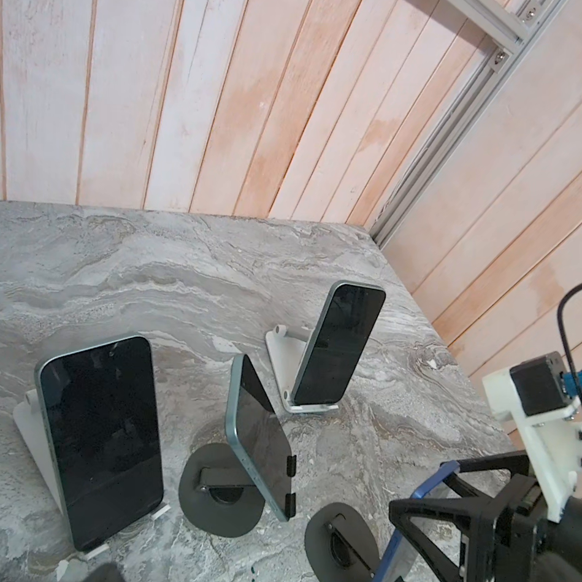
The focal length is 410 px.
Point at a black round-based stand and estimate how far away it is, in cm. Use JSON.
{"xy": [223, 501], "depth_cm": 38.2}
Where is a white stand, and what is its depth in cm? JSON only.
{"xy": [284, 338], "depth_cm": 53.4}
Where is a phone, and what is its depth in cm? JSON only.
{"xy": [96, 384], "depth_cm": 27.0}
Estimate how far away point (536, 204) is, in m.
0.670
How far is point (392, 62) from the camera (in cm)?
58.8
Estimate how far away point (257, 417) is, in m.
0.315
